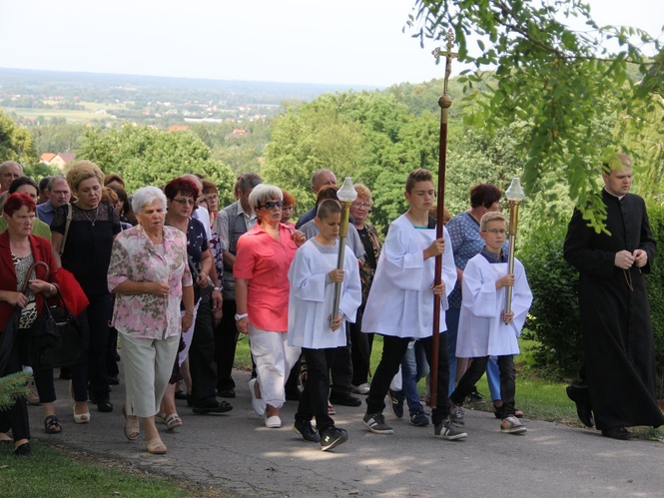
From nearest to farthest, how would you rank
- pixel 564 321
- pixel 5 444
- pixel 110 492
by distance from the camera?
1. pixel 110 492
2. pixel 5 444
3. pixel 564 321

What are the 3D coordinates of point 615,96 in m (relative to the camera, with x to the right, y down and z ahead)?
(1.46, -0.79, 10.11)

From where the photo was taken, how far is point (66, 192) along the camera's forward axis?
17317 mm

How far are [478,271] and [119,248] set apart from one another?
3.23m

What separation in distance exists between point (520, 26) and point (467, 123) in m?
0.66

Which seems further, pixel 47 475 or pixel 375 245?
pixel 375 245

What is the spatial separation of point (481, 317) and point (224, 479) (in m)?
3.75

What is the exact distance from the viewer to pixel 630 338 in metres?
15.2

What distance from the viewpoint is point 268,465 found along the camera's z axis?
1292cm

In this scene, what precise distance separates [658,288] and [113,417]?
20.6 ft

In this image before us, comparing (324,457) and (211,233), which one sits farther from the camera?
(211,233)

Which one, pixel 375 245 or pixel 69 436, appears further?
pixel 375 245

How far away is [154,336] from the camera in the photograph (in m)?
13.6

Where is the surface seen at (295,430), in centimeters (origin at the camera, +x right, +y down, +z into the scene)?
(-27, 135, 1454)

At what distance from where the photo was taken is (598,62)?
926 centimetres

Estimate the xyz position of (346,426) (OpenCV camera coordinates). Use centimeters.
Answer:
(12, 138, 1524)

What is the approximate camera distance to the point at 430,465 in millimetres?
13021

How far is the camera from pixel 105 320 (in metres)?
16.0

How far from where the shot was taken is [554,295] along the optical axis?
68.6ft

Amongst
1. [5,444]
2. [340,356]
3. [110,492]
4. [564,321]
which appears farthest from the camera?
[564,321]

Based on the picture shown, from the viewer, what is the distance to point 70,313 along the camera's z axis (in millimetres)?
13956

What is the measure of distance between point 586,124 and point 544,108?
27cm

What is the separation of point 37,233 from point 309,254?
2.09 m
